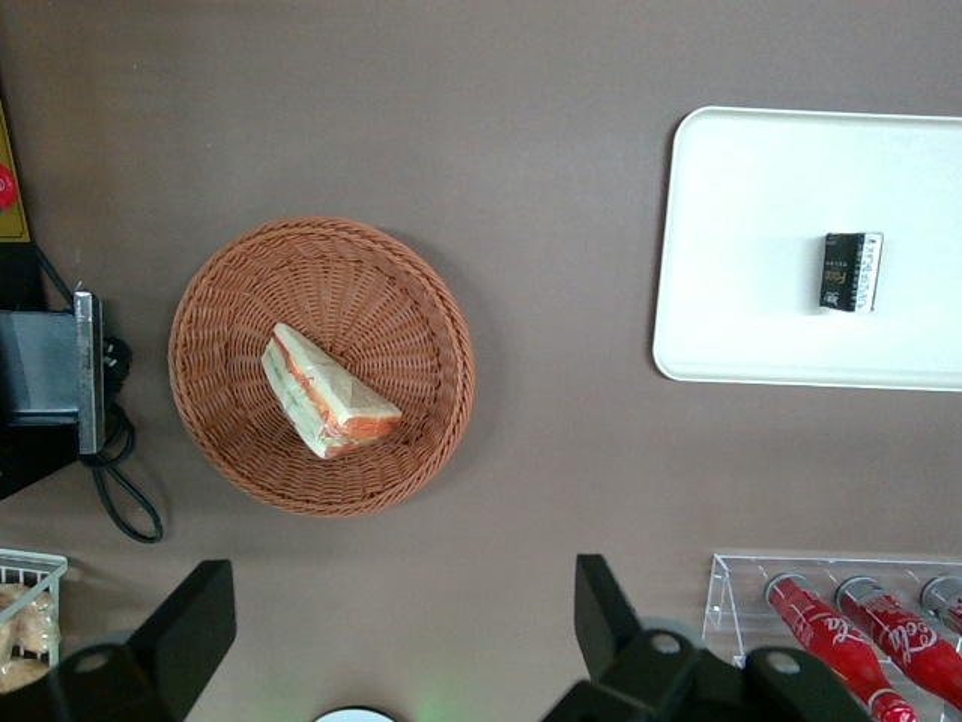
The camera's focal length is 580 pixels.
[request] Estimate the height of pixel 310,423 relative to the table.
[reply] ~111 mm.
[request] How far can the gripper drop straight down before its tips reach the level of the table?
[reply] ~447 mm.
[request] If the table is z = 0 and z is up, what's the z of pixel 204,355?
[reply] ~32 mm.
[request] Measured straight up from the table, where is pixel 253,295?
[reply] ~16 mm.
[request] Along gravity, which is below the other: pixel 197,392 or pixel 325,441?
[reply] Pixel 197,392.
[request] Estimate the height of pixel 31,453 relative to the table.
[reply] ~83 mm.
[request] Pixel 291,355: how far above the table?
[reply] ~60 mm.
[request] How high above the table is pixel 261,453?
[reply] ~24 mm.
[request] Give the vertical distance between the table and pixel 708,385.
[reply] ~0 mm.
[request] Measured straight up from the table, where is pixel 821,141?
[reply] ~0 mm.
